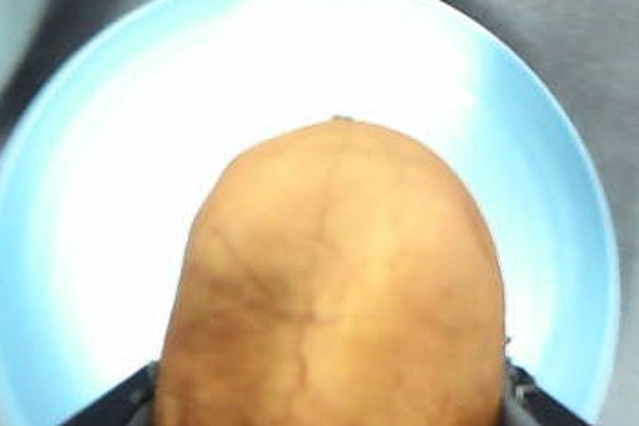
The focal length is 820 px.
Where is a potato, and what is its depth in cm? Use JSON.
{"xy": [325, 404], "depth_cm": 10.1}
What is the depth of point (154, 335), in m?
0.282
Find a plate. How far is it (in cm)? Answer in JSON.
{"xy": [245, 57], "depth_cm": 27.1}
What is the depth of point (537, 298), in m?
0.273
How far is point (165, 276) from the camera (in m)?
0.281
